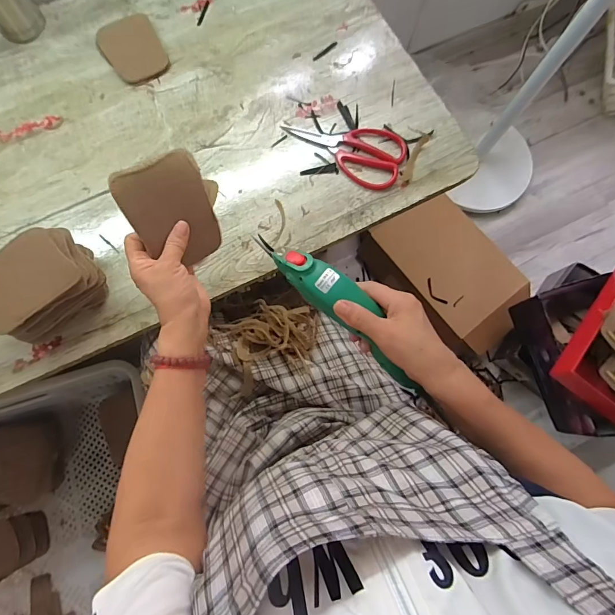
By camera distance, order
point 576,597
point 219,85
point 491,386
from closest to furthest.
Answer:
1. point 576,597
2. point 219,85
3. point 491,386

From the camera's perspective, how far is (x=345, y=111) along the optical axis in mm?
607

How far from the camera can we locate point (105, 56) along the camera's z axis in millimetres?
601

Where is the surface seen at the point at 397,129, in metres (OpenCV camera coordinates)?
(0.142, -0.282, 0.604)

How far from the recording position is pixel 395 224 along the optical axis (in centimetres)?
102.5

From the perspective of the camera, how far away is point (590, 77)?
130.5 cm

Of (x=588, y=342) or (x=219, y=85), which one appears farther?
(x=588, y=342)

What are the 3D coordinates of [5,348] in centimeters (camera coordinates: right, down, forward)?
(-39.1, 5.3, 47.9)

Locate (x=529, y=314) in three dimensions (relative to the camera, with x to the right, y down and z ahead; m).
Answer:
(0.520, 0.017, 0.913)

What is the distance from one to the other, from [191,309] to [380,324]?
19.5cm

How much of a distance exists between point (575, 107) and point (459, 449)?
1.490 meters

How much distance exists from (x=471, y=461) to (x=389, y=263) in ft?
2.616

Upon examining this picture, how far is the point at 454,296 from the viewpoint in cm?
100.1

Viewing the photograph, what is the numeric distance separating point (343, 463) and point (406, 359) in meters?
0.118

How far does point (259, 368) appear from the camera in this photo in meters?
0.515

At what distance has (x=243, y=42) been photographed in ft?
2.083

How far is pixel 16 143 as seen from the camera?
22.08 inches

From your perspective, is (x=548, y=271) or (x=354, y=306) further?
(x=548, y=271)

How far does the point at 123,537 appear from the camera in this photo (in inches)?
12.44

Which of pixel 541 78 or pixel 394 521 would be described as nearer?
pixel 394 521

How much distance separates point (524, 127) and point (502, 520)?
1.467 metres

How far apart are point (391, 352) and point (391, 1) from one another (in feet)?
3.717

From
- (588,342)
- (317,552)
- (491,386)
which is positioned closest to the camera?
(317,552)
